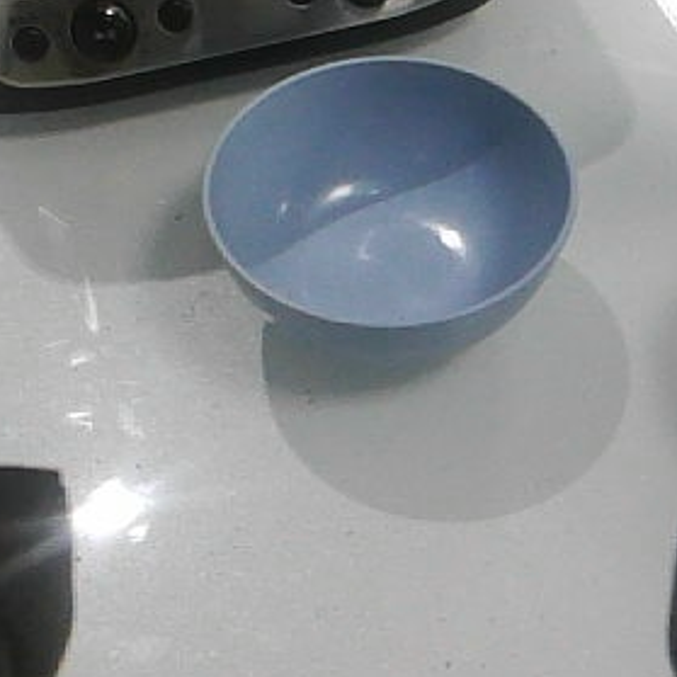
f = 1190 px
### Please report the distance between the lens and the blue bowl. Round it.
approximately 19 in

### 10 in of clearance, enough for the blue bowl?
yes

